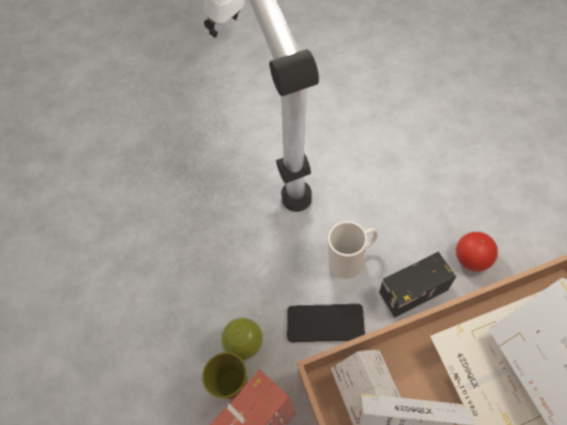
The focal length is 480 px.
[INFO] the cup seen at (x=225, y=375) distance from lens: 920 mm
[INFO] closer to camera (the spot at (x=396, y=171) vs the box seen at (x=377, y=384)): The box seen at (x=377, y=384)
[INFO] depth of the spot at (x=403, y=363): 901 mm
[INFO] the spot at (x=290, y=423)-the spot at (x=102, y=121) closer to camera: The spot at (x=290, y=423)
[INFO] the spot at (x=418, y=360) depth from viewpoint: 901 mm
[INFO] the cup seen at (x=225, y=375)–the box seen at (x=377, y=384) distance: 295 mm
